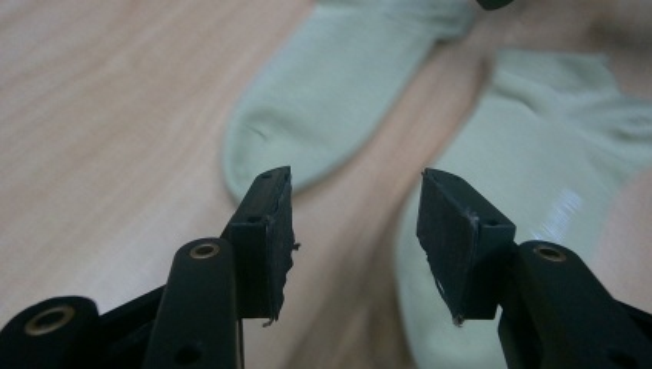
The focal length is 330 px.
Need to know if the surface at column 309, row 51 is further from the camera than the surface at column 615, row 249. Yes or no? -> Yes
closer one? the surface at column 26, row 302 / the surface at column 33, row 191 -> surface at column 26, row 302
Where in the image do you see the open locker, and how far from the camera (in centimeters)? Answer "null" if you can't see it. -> null
Hey, which is nearer the camera, the wooden table seen at column 99, row 116 or the surface at column 148, row 14? Answer "null" if you can't see it. -> wooden table seen at column 99, row 116
